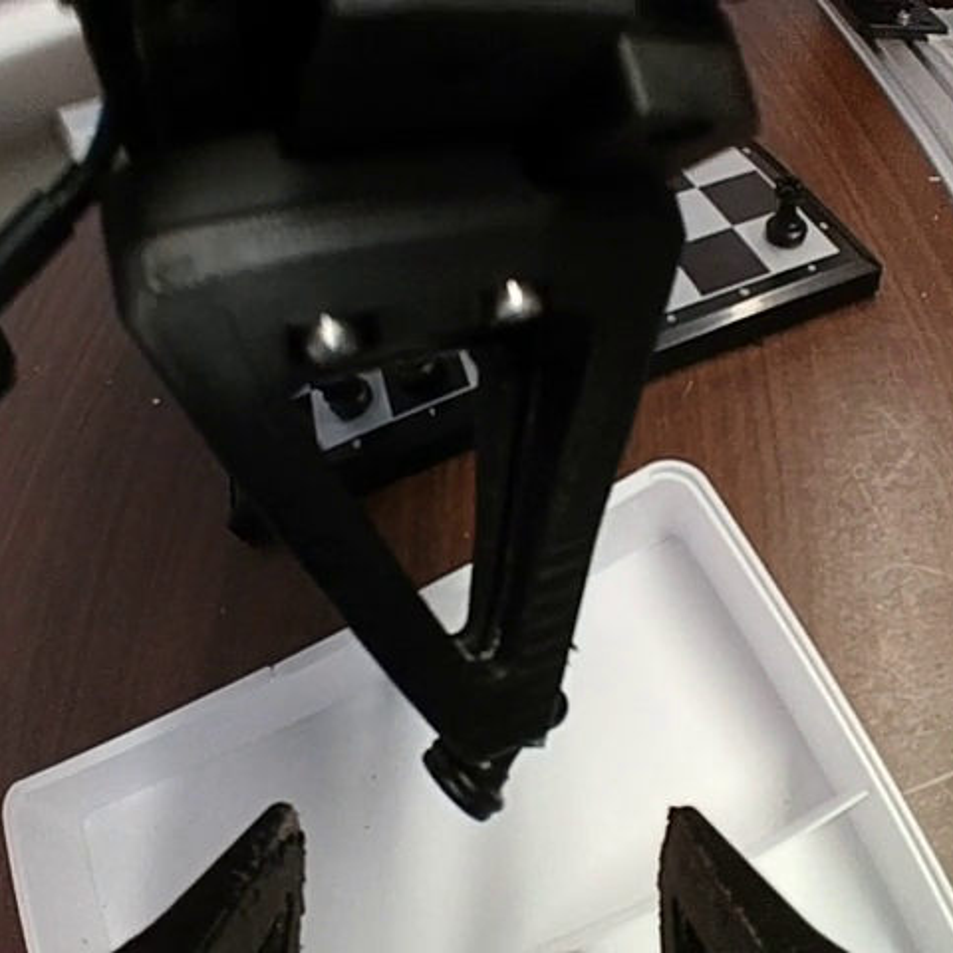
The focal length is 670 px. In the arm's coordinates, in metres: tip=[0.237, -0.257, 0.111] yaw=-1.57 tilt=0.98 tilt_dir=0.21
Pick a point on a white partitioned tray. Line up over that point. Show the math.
White partitioned tray: pixel (707, 705)
Where the gripper would land: (585, 841)
Error right in the picture ≈ 0.038 m
Error up in the picture ≈ 0.037 m
Picture right, in the arm's axes = (cos(yaw), sin(yaw)) = (cos(-1.57), sin(-1.57)) = (0.001, -1.000)
Picture up, in the arm's axes = (-sin(yaw), cos(yaw)) = (1.000, 0.001)
Move = error right × picture right + error up × picture up = 0.038 × (0.001, -1.000) + 0.037 × (1.000, 0.001) = (0.037, -0.038) m
Goal = tip + move = (0.237, -0.257) + (0.037, -0.038) = (0.274, -0.295) m
Length of the move = √(0.037² + (-0.038)²) = 0.053 m
Lined up to begin with (within 0.02 m)? 0.053 ≥ 0.02, so no
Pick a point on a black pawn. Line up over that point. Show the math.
Black pawn: pixel (787, 229)
Where the gripper would land: (585, 841)
Error right in the picture ≈ 0.103 m
Error up in the picture ≈ 0.210 m
Picture right, in the arm's axes = (cos(yaw), sin(yaw)) = (cos(-1.57), sin(-1.57)) = (0.001, -1.000)
Picture up, in the arm's axes = (-sin(yaw), cos(yaw)) = (1.000, 0.001)
Move = error right × picture right + error up × picture up = 0.103 × (0.001, -1.000) + 0.210 × (1.000, 0.001) = (0.210, -0.103) m
Goal = tip + move = (0.237, -0.257) + (0.210, -0.103) = (0.447, -0.360) m
Length of the move = √(0.210² + (-0.103)²) = 0.234 m
Lined up to begin with (within 0.02 m)? 0.234 ≥ 0.02, so no
